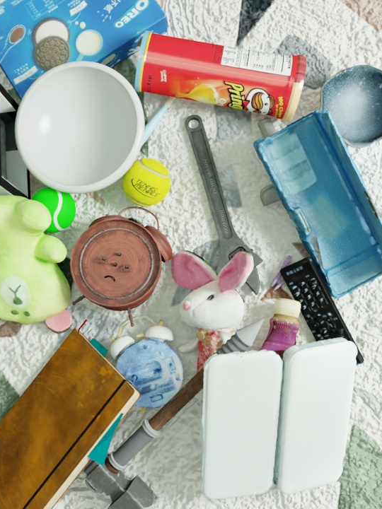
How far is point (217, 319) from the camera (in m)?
0.792
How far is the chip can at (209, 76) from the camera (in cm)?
86.9
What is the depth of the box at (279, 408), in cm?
77.1
